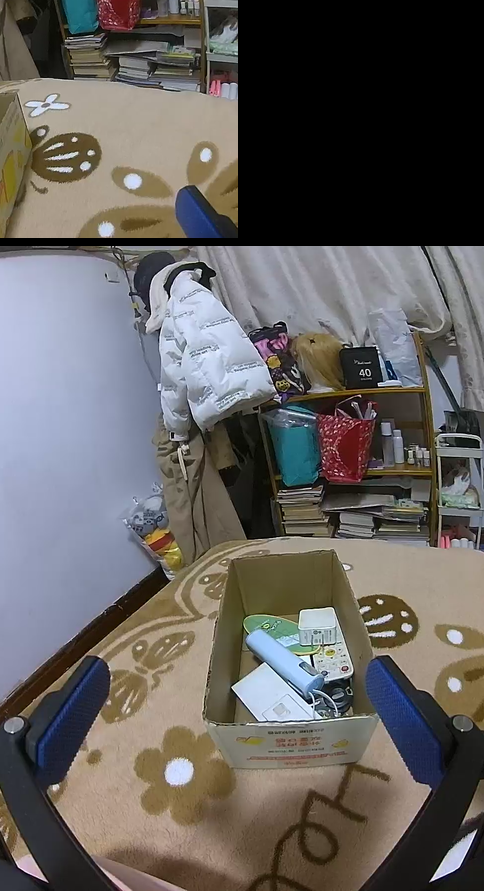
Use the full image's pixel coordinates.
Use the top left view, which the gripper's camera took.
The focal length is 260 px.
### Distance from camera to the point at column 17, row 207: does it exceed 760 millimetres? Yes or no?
no

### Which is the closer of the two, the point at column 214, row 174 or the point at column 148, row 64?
point at column 214, row 174

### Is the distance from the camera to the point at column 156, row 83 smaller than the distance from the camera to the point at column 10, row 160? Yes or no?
no

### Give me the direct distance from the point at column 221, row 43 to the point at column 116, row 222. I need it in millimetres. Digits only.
937

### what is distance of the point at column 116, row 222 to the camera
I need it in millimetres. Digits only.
301

